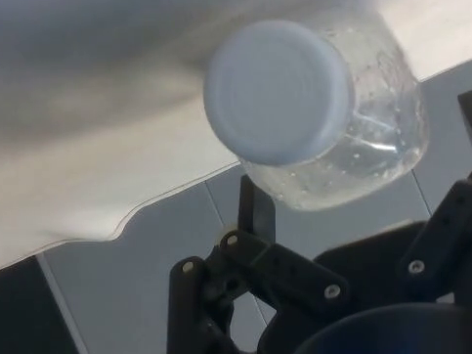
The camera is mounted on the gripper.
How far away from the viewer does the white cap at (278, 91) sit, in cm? 12.9cm
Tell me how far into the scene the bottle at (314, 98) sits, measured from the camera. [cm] 12.9cm
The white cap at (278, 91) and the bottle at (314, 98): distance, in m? 0.008m
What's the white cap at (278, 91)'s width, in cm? 3.4cm
